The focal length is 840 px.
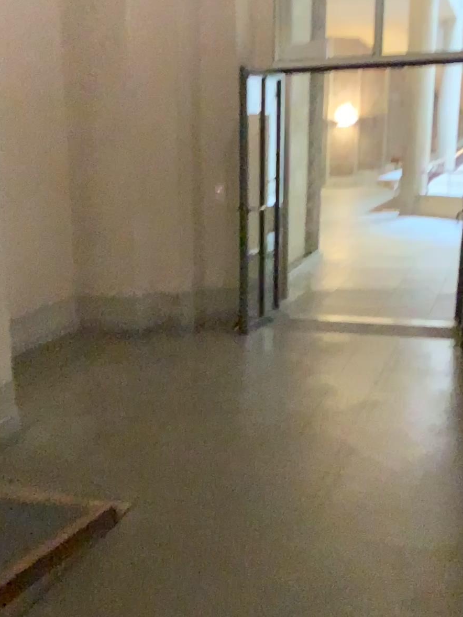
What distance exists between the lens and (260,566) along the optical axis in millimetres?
3114

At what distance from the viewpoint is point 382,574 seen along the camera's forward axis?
3069mm

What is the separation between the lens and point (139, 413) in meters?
4.89

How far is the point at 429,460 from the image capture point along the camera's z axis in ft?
13.8

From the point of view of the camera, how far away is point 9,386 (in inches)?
177

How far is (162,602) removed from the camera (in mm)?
2859

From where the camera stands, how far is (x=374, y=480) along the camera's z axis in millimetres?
3949

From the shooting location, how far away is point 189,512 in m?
3.59
